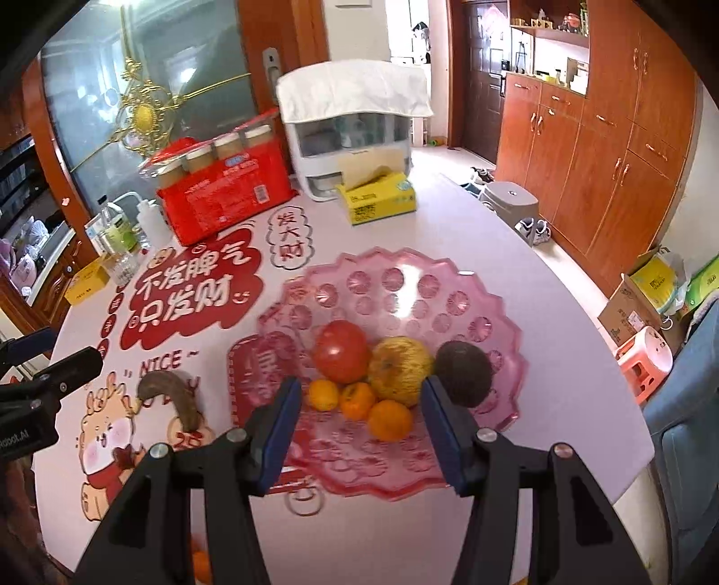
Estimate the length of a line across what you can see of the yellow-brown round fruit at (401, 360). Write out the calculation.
Physical span ≈ 6.1 cm
Edge pixels: (391, 399), (408, 337)
Apparent span = √((408 - 391)² + (399 - 337)²) = 64 px
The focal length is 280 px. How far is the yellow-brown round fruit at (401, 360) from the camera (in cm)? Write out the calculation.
Distance from the camera = focal length × physical span / apparent span = 280 × 6.1 / 64 = 26.7 cm
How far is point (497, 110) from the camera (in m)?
1.945
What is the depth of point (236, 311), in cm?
39.1
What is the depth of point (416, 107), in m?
0.429
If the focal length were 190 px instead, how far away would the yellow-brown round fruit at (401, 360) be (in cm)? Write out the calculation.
Distance from the camera = focal length × physical span / apparent span = 190 × 6.1 / 64 = 18.1 cm
